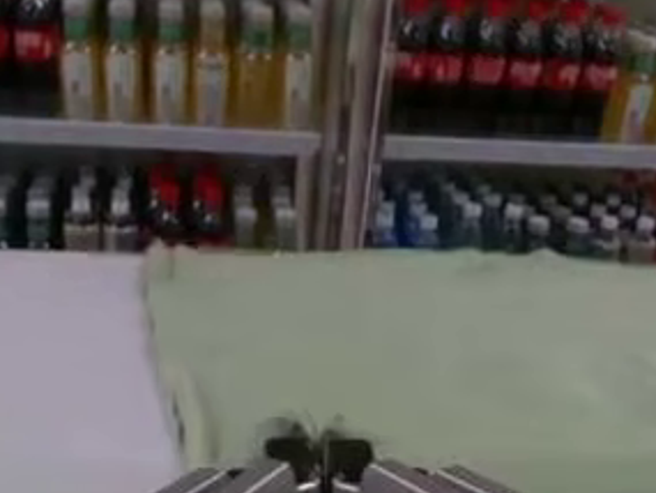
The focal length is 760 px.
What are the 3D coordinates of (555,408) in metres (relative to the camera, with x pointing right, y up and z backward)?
(0.132, -0.095, -0.450)

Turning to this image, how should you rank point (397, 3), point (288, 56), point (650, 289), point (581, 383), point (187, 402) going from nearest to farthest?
1. point (187, 402)
2. point (581, 383)
3. point (650, 289)
4. point (397, 3)
5. point (288, 56)

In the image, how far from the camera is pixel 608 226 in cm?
147.0

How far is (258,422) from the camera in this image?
15.87 inches

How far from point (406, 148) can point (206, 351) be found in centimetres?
92.1

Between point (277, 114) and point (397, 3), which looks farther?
point (277, 114)

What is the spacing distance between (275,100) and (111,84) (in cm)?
27.0

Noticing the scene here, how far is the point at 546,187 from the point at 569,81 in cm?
33.6

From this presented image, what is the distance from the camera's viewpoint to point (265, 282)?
0.561m

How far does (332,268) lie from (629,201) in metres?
1.183

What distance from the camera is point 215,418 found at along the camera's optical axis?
40.1cm

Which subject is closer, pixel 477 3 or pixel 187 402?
pixel 187 402

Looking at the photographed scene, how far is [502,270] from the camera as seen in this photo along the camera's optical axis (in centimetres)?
63.0

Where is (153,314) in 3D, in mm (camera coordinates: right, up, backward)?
(-116, -45, -493)

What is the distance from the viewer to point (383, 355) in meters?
0.487

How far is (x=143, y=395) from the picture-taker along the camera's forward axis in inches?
16.38

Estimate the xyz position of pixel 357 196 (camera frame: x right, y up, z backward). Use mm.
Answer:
(46, 79, -1250)

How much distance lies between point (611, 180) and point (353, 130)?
74.5cm

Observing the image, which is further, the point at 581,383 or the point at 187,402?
the point at 581,383

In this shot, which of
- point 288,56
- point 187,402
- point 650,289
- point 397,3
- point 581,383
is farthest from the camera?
point 288,56

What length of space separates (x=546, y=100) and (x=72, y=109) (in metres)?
0.821

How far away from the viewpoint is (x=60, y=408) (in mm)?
396

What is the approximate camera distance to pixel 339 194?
126.3 cm
